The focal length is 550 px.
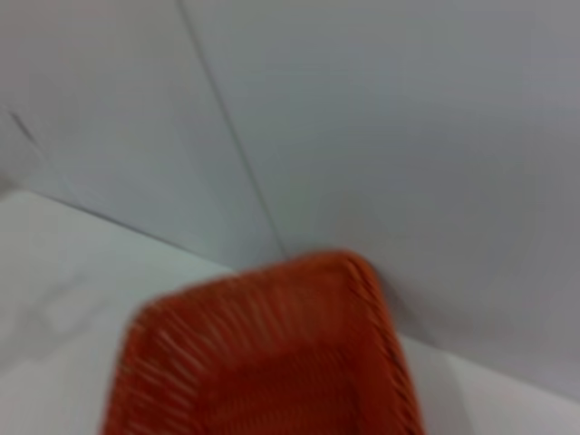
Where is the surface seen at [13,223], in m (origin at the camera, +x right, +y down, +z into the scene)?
(-0.440, 0.007, 0.861)

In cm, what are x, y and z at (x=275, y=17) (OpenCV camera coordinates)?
(-1.1, -11.2, 30.6)

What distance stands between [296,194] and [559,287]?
0.195 metres

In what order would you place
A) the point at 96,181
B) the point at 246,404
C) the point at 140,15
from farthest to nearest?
the point at 96,181, the point at 246,404, the point at 140,15

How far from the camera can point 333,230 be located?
44.0 centimetres

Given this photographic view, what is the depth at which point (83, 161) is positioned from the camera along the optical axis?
64.5 centimetres

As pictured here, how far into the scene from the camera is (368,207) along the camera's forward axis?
38.7 centimetres

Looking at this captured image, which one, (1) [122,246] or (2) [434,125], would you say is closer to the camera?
(2) [434,125]

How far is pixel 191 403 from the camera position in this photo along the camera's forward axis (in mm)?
500

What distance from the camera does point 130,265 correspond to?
2.295 ft

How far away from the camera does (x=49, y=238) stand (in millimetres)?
801

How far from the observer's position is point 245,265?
1.973 feet

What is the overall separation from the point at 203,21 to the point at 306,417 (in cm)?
33.1

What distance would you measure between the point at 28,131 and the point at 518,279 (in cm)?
58.3

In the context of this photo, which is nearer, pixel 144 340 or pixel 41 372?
pixel 144 340

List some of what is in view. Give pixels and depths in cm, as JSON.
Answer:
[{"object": "orange basket", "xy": [273, 363], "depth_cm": 52.3}]

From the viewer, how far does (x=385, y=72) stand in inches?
11.23

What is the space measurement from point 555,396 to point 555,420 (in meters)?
0.020
